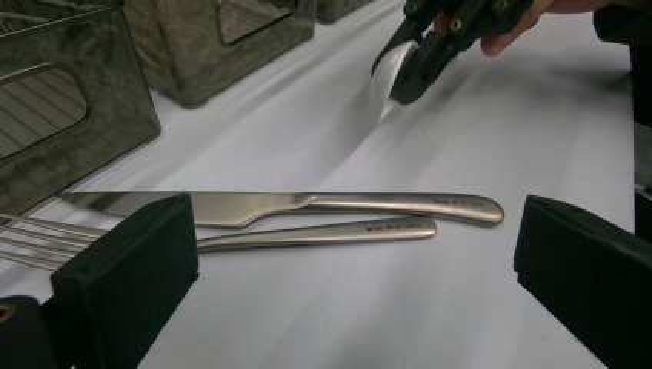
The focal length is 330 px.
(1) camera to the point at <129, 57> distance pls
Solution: Roughly 16.7 centimeters
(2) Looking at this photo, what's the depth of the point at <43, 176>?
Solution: Roughly 16.0 centimeters
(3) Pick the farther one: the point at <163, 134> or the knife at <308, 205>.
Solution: The point at <163, 134>
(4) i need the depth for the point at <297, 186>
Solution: Roughly 18.9 centimeters
